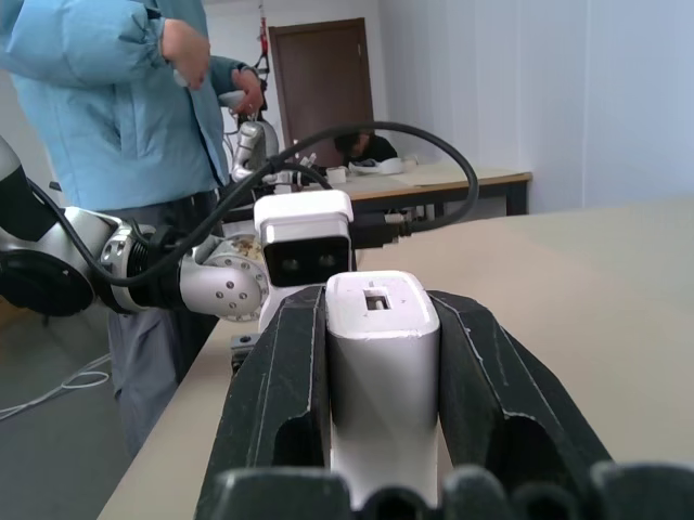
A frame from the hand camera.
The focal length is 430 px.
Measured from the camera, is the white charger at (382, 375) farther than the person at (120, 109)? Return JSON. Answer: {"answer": false}
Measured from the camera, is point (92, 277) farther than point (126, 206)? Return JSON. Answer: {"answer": false}
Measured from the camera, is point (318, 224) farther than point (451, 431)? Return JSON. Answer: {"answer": true}
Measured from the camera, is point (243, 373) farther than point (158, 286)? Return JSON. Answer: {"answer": false}
